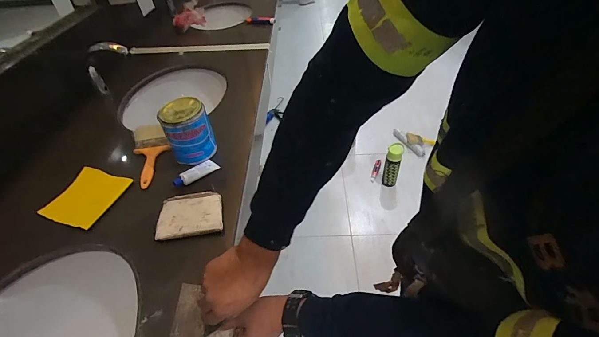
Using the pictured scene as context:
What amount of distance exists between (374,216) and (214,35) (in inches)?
48.01

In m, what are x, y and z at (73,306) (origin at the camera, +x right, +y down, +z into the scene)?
(-0.476, 0.291, 0.628)

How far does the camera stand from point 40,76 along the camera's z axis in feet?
3.00

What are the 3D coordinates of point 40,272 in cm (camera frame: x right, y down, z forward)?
(-52.6, 21.2, 60.3)

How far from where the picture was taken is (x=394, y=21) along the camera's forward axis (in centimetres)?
24.4

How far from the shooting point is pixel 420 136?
1.89 meters

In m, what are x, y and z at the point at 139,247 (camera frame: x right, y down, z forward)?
(-0.308, 0.152, 0.573)

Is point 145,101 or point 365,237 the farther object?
point 365,237

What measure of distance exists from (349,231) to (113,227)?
1163 millimetres

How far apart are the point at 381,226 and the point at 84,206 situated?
1.30m

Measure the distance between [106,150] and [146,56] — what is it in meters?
0.47

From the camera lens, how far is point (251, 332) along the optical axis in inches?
17.24

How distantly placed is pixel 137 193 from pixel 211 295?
0.38 metres

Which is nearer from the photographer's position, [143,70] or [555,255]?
[555,255]

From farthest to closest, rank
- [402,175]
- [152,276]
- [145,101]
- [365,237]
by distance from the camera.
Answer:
[402,175] → [365,237] → [145,101] → [152,276]

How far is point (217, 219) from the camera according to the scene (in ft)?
1.98

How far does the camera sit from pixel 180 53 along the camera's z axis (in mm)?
1252

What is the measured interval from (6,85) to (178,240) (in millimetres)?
717

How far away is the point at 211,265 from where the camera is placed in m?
0.43

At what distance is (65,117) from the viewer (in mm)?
949

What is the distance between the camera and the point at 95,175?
28.06 inches

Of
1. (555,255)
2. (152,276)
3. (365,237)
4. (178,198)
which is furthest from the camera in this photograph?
(365,237)

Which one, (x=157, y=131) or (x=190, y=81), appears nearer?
(x=157, y=131)
